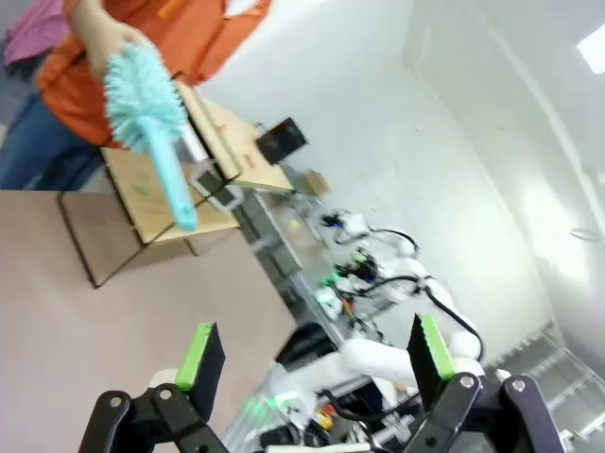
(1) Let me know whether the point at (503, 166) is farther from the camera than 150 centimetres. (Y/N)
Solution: Y
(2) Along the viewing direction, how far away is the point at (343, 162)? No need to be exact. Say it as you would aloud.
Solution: three hundred ninety-six centimetres
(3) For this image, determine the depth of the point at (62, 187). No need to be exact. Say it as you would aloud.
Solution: eighty centimetres
